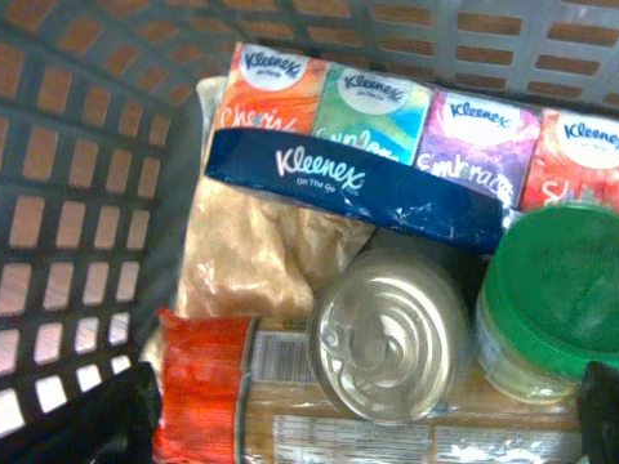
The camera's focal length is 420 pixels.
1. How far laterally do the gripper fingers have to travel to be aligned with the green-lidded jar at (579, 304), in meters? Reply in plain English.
The TCP must translate sideways to align with the green-lidded jar at (579, 304), by 0.073 meters right.
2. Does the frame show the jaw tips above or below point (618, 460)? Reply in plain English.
The jaw tips appear above point (618, 460) in the frame.
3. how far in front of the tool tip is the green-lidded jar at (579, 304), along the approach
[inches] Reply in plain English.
Measured along the approach axis, the fingertips are short of the green-lidded jar at (579, 304) by 2.0 inches.
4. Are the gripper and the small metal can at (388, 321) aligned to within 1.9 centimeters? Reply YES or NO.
NO
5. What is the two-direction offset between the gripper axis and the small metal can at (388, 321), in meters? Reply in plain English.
In the tool frame, pointing the fingers straight at the small metal can at (388, 321) calls for a shift of 0.007 meters right and 0.042 meters down.
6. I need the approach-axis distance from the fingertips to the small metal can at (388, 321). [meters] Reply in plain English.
Along where the gripper points, the separation between its tips and the small metal can at (388, 321) is 0.080 meters.
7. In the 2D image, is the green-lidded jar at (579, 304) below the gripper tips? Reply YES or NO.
NO.
